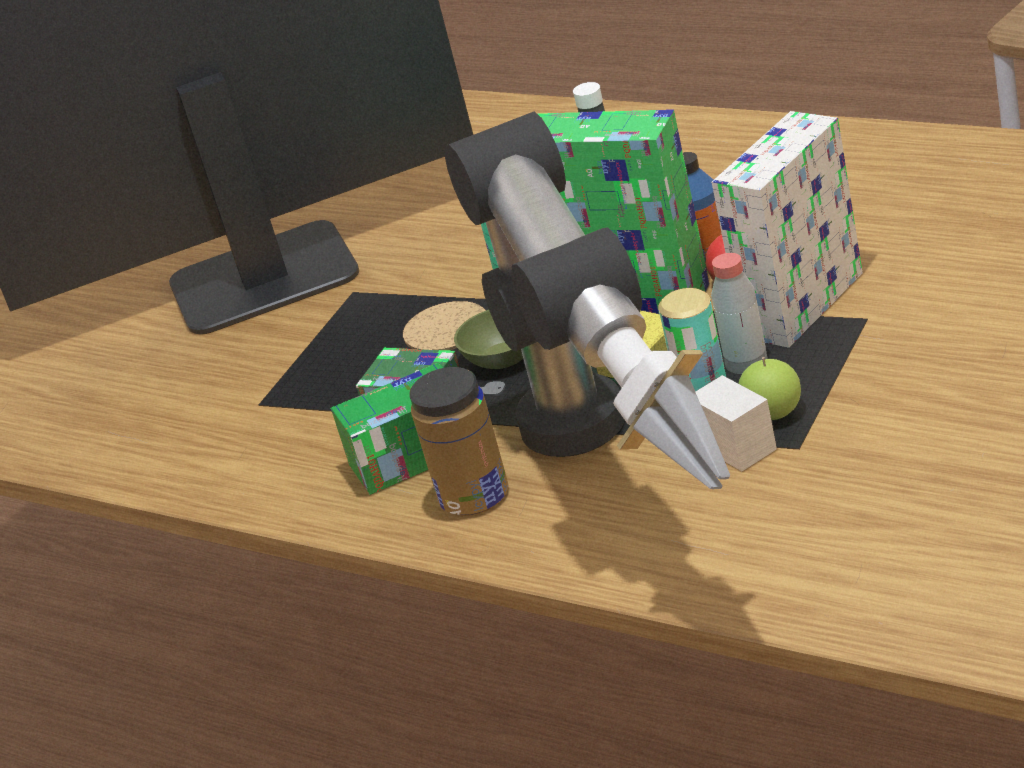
**Tell me the distance from the camera to the bottle at <736, 314>. Give it in meters.**
2.28 m

**Work out how far the key at <493, 388> is from the block at <738, 422>. Give it in meters.**
0.35 m

**How far would I have to move to get from the spot at pixel <78, 426> to the spot at pixel <111, 495> in a straight line in meters?**
0.17 m

**The key at <493, 388> — depth in meters?**
2.40 m

